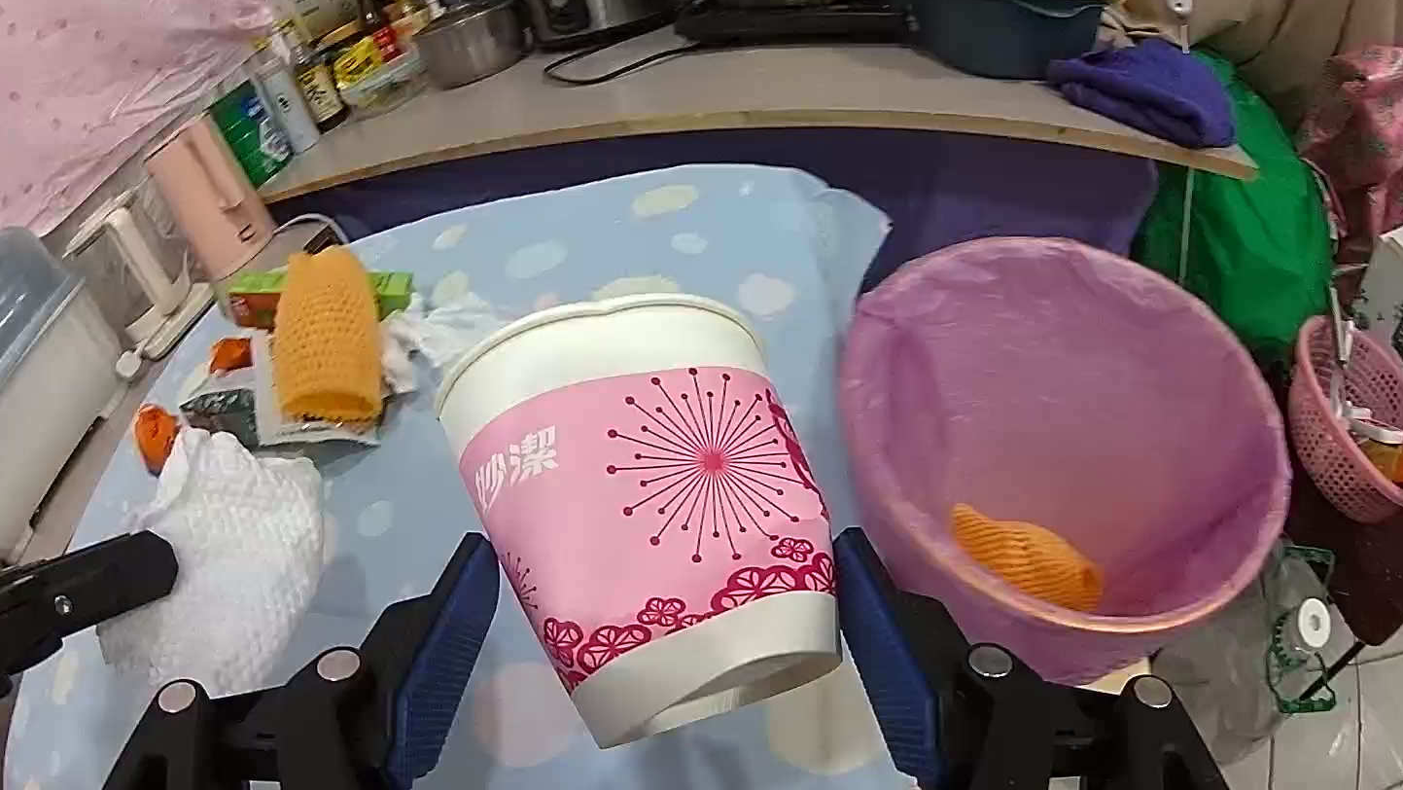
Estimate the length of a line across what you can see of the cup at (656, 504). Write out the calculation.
True size ≈ 6.6 cm
Edges: (502, 568), (799, 445)
Size in pixels = √((799 − 502)² + (568 − 445)²) = 321 px
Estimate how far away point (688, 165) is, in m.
0.50
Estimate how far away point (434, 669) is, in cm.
8.0
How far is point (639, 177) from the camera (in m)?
0.50
